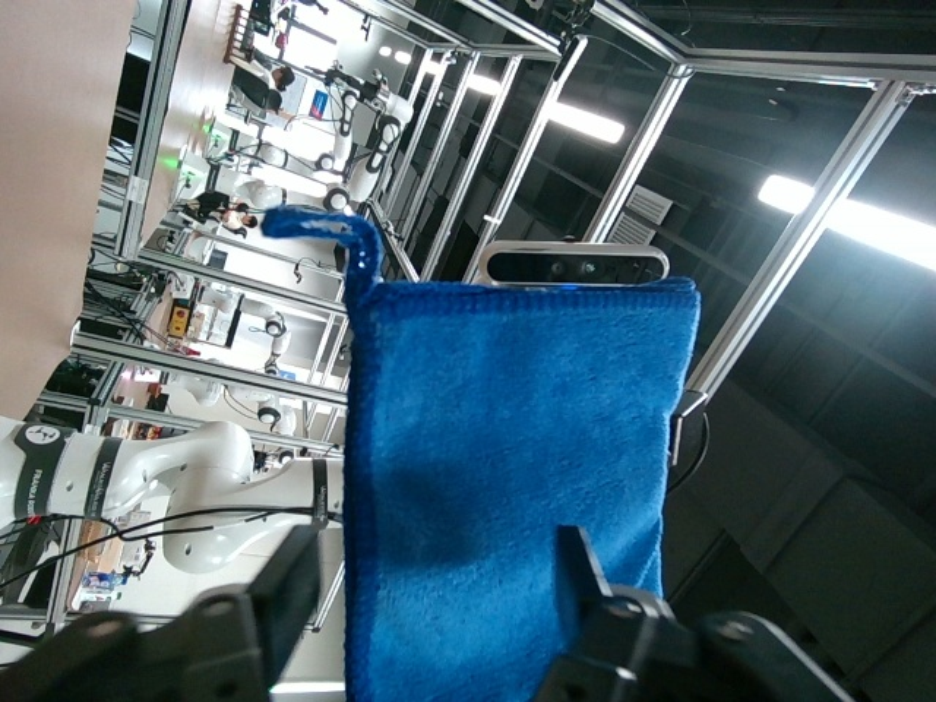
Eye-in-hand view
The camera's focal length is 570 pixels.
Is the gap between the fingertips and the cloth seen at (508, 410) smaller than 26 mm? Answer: No.
